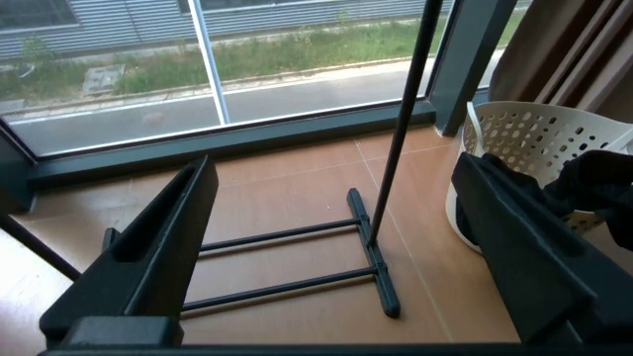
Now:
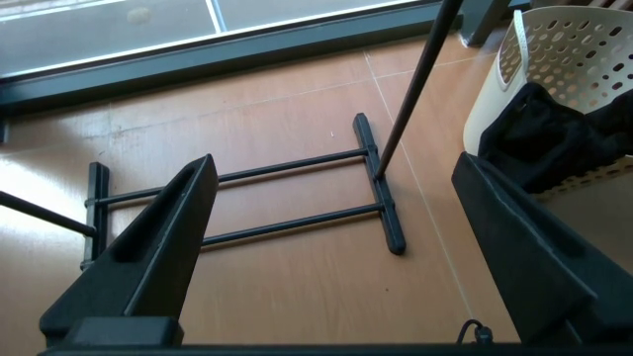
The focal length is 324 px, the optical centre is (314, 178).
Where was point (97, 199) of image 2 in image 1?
hidden
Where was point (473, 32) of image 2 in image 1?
[445, 124]
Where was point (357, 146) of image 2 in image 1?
[351, 216]
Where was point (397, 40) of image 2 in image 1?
[379, 131]
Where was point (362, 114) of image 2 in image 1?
[355, 189]
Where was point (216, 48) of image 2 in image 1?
[225, 140]
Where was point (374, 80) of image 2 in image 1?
[363, 163]
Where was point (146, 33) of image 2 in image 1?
[164, 128]
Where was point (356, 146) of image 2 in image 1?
[350, 216]
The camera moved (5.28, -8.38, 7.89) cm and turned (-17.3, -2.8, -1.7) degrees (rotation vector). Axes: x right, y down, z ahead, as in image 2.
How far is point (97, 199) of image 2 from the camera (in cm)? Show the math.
Same point in image 1: hidden, so can't triangulate
Estimated depth: about 85.1 cm
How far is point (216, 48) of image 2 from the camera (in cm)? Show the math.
Same point in image 1: (225, 140)
Lens distortion: small
Corrected for the turn = (225, 140) rotated by (17.3, 2.8, 1.7) degrees = (238, 32)
Disparity in x = 238 - 216 = 22 px
Pixels from centre = 238 - 314 = -76 px
Depth = (focal length * move right - pixels from centre * move ahead) / disparity = (324 * 5.28 - (-76) * 7.89) / 22 = (1710.72 - (-599.64)) / 22 = 2310.36 / 22 = 105.0 cm
